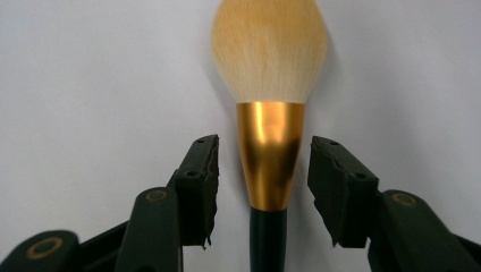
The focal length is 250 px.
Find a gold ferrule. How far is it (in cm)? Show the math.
Position in the image: (269, 120)
Edge pixels: (271, 102), (271, 210)
Apparent size = 210 - 102 = 108 px
Physical size ≈ 3.9 cm
Depth = focal length × physical size / apparent size = 250 × 3.9 / 108 = 9.0 cm
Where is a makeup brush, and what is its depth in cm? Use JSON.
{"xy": [269, 39], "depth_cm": 7.3}
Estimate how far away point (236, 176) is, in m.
0.123
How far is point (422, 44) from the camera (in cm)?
11.7
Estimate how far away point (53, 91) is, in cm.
12.6
